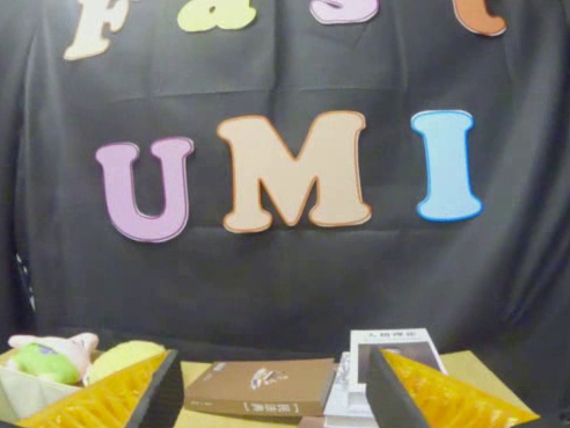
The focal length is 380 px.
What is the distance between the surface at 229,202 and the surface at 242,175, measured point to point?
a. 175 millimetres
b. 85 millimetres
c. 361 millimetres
b. 85 millimetres
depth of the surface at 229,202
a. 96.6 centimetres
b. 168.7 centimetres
a. 96.6 centimetres
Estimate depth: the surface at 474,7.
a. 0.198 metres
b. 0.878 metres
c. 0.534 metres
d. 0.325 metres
b. 0.878 metres
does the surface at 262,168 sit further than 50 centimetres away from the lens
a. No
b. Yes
b. Yes
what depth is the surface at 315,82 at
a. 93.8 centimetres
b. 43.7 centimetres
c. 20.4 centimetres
a. 93.8 centimetres
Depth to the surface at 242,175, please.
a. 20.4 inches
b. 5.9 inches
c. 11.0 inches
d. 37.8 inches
d. 37.8 inches
